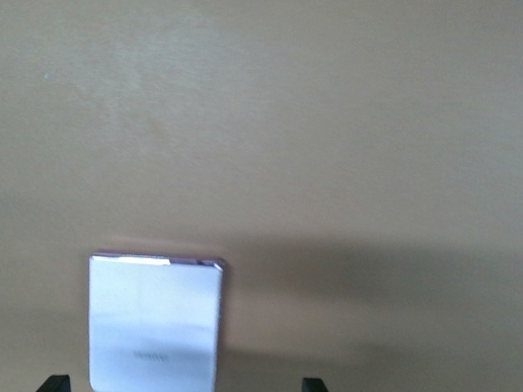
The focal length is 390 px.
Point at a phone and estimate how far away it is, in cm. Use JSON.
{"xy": [154, 314], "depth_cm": 21.9}
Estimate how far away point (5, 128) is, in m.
0.227
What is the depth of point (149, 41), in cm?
21.1
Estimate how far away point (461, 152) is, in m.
0.204
